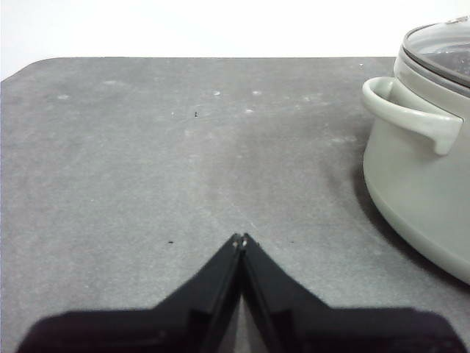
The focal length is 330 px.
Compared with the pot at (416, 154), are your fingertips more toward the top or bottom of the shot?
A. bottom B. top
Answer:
A. bottom
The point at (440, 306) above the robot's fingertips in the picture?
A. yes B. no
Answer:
B. no
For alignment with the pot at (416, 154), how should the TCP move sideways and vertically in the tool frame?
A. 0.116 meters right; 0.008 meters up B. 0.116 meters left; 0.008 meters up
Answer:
A. 0.116 meters right; 0.008 meters up
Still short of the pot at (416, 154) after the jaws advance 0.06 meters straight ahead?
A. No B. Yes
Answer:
B. Yes
